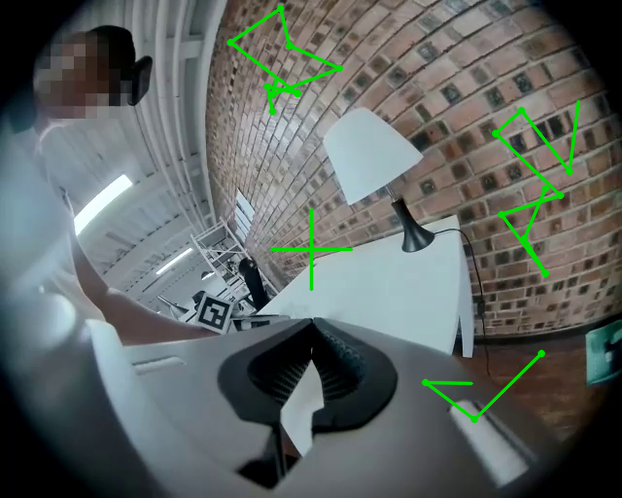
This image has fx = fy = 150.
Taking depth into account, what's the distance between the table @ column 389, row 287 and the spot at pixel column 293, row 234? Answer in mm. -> 821 millimetres
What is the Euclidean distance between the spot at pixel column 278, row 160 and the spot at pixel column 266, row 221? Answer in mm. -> 605 millimetres
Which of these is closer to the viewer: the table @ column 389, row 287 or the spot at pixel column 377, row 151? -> The spot at pixel column 377, row 151
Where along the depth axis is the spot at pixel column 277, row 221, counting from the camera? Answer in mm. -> 1078 millimetres
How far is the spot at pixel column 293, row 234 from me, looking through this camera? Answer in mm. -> 1040 millimetres
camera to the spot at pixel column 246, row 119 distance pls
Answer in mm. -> 650 millimetres
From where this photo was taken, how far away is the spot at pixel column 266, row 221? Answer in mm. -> 1214 millimetres
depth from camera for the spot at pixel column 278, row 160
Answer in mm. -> 701 millimetres
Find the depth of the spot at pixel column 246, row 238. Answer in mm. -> 2017 millimetres
